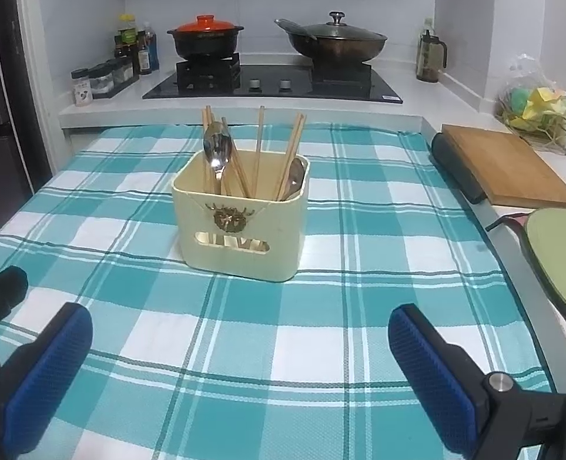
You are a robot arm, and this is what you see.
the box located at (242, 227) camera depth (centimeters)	41.5
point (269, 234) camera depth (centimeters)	41.6
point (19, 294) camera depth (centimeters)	12.9
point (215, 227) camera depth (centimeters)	42.3
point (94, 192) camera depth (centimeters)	62.1
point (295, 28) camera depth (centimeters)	78.3
